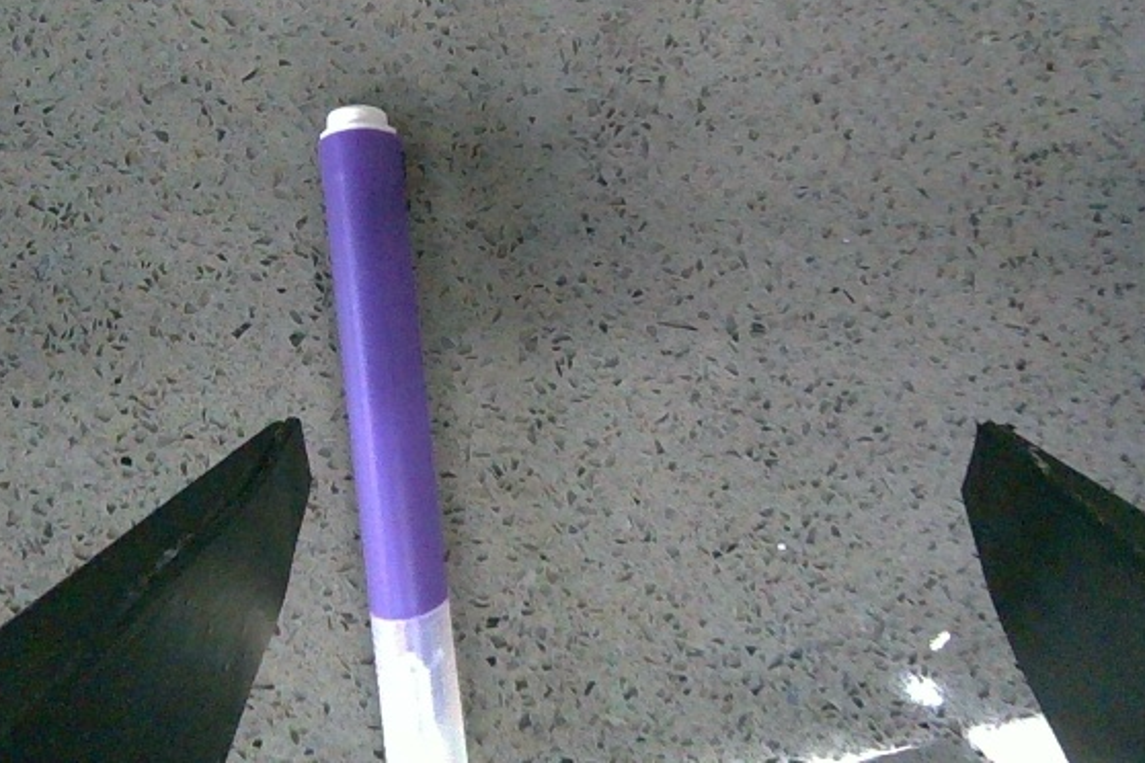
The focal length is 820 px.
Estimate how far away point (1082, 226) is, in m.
0.176
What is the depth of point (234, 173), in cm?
16.6
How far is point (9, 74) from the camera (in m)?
0.165
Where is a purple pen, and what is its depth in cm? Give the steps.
Location: (386, 396)
Edge pixels: (351, 440), (429, 431)
Span in pixels = √((429 − 351)² + (440 − 431)²) = 79 px
True span ≈ 1.4 cm
Depth = focal length × true span / span in pixels = 820 × 1.4 / 79 = 14.5 cm
